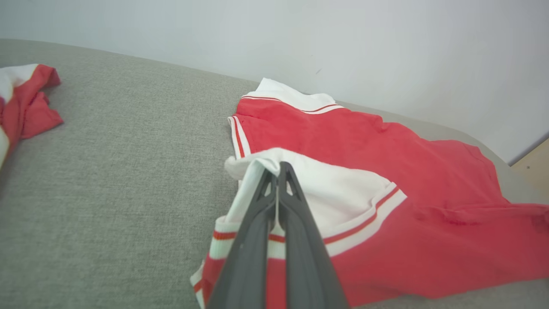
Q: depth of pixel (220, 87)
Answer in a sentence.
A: Pixel (220, 87) has a depth from the camera of 11.4 in.
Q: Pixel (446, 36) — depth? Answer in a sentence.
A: Looking through the camera, pixel (446, 36) is about 20.0 in away.
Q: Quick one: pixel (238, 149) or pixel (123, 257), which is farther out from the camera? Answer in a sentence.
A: As for pixel (123, 257) and pixel (238, 149), the farther away is pixel (238, 149).
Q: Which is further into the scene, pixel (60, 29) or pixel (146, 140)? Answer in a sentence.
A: Of pixel (60, 29) and pixel (146, 140), the one with the larger depth is pixel (60, 29).
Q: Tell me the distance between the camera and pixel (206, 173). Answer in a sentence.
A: As far as I can tell, pixel (206, 173) is 6.8 in from the camera.
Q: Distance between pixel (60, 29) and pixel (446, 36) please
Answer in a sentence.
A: The vector from pixel (60, 29) to pixel (446, 36) has a length of 33.6 in.
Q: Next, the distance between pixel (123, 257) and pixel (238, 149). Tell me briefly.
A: Straight-line distance, pixel (123, 257) to pixel (238, 149): 4.7 in.
